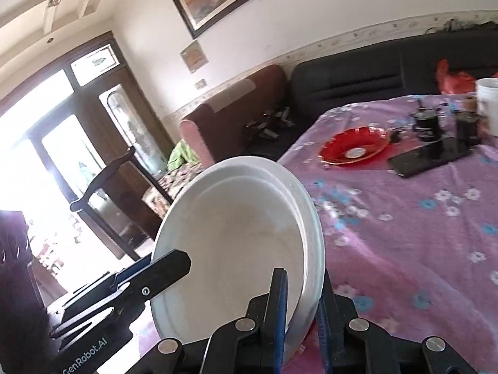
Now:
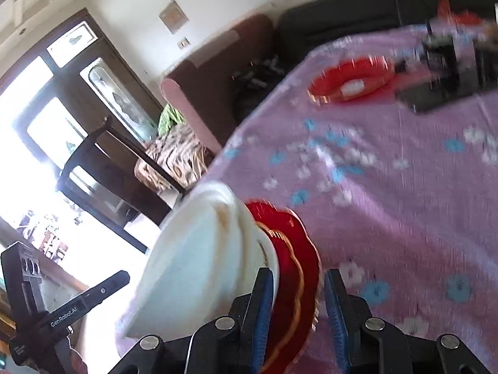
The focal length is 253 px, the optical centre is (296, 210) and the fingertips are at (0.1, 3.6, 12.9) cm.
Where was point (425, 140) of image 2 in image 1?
[405, 200]
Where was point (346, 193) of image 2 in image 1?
[345, 238]
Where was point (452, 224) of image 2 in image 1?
[419, 259]
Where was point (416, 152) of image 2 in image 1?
[398, 209]
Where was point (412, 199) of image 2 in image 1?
[391, 242]
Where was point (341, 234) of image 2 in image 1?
[339, 265]
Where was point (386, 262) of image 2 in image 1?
[370, 284]
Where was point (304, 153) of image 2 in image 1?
[314, 205]
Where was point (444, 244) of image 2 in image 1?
[412, 272]
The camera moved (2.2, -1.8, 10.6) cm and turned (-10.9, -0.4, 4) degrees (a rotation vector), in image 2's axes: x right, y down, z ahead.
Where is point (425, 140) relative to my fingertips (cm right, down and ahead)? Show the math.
Same point in image 1: (405, 200)
Lens distortion: too large to triangulate
Depth ≈ 27.6 cm
Right of the camera ≈ 16.0 cm
Down from the camera ≈ -8.6 cm
From the fingertips = (right, down, depth) − fingertips = (16.0, -8.6, 27.6) − (0.1, 3.6, 12.9) = (15.9, -12.2, 14.7) cm
Between the fingers? no
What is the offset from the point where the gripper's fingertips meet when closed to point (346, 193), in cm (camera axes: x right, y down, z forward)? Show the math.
Same point in image 1: (345, 238)
Lens distortion: small
Without the rotation = (345, 238) rotated by (10.9, 0.4, -4) degrees = (347, 186)
Disparity in y = 186 − 193 = -7 px, too small to triangulate
Depth ≈ 28.3 cm
Right of the camera = (x − centre x) × depth / focal length = (346 − 296) × 28.3 / 253 = 5.6 cm
Down from the camera = (y − centre y) × depth / focal length = (193 − 210) × 28.3 / 253 = -1.9 cm
From the fingertips = (right, down, depth) − fingertips = (5.6, -1.9, 28.3) − (0.1, 3.6, 12.9) = (5.5, -5.5, 15.4) cm
Between the fingers? no
